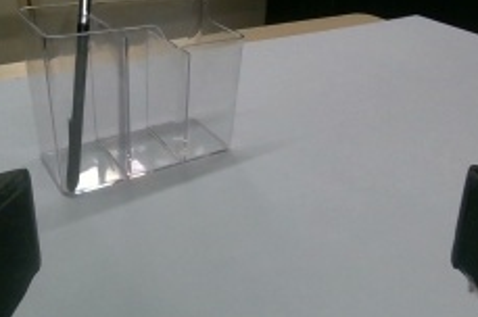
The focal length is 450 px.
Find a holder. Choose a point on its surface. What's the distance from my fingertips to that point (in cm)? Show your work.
Where the fingertips would meet: at (239, 186), depth ≈ 11.4 cm
Holder: at (165, 53), depth ≈ 26.3 cm
Ahead = object depth - fingertip depth = 26.3 - 11.4 = 14.9 cm
Right of the fingertips ≈ -3.0 cm
Down from the fingertips ≈ -6.8 cm
Straight-line distance = sqrt(ahead^2 + right^2 + down^2) = sqrt(14.9^2 + (-3.0)^2 + (-6.8)^2) = 16.7 cm
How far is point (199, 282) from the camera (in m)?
0.23
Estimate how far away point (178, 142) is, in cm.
30.4
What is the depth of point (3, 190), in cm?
7.7
